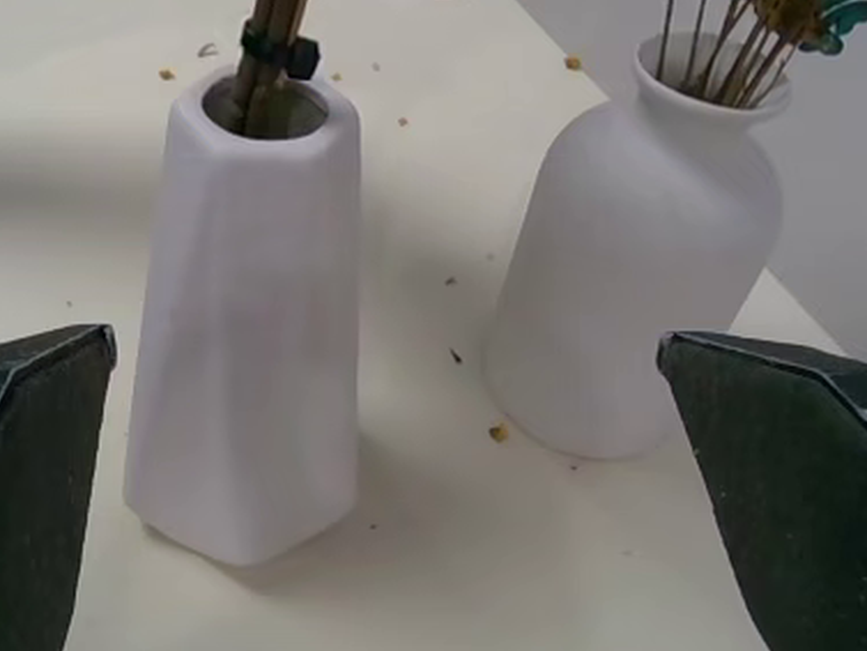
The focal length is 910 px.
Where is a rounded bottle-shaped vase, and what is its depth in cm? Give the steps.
Position in the image: (633, 277)
Edge pixels: (535, 184), (745, 298)
Span in pixels = sqrt((745 - 535)^2 + (298 - 184)^2) = 239 px
Actual span ≈ 7.7 cm
Depth = focal length * actual span / span in pixels = 910 * 7.7 / 239 = 29.3 cm
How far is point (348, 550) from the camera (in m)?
0.287
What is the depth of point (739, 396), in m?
0.089
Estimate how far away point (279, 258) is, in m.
0.222
